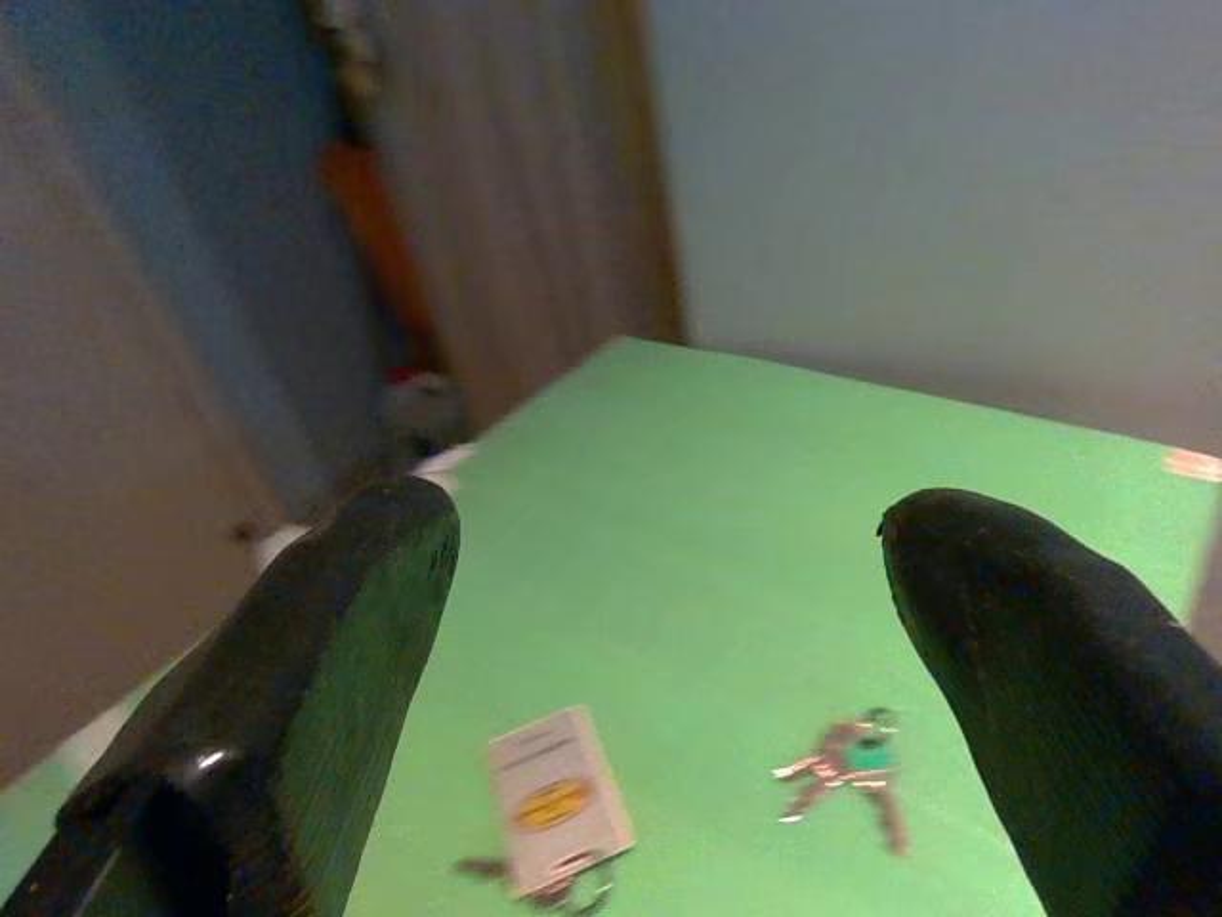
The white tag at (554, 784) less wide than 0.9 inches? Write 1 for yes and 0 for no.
0
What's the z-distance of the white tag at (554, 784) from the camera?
35.4 centimetres
